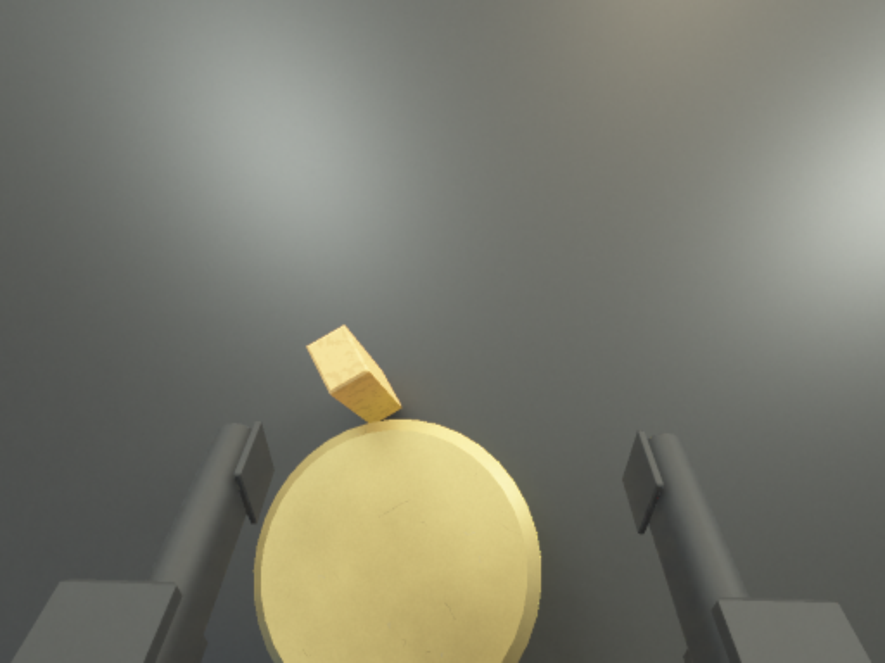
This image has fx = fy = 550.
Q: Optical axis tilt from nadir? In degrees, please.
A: Approx. 21 deg
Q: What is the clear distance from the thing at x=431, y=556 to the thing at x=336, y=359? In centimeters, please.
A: Approx. 0.6 cm
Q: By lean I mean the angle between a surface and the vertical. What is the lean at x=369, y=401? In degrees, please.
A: Approx. 0 deg
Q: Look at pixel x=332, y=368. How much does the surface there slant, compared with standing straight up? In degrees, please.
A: Approx. 89 deg
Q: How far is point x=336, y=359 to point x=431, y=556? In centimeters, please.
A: Approx. 6.2 cm
